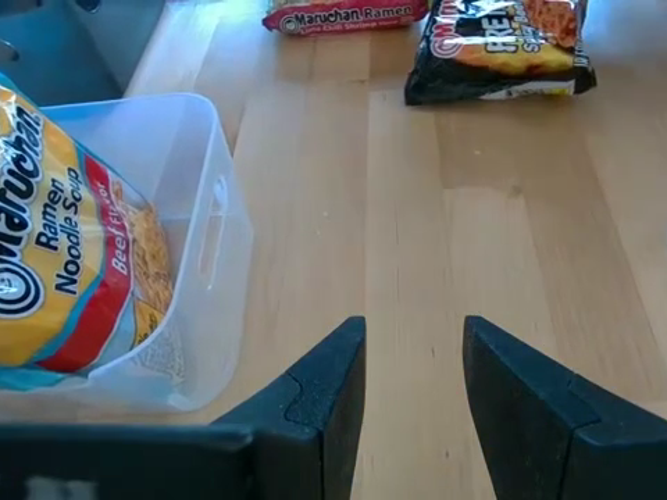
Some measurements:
The pale blue-orange Maruchan packet near (47, 282) — how far ahead of the fingertips along the approach axis?
Answer: ~2.2 inches
gripper to the pale blue-orange Maruchan packet near (47, 282): go left or go right?
Answer: left
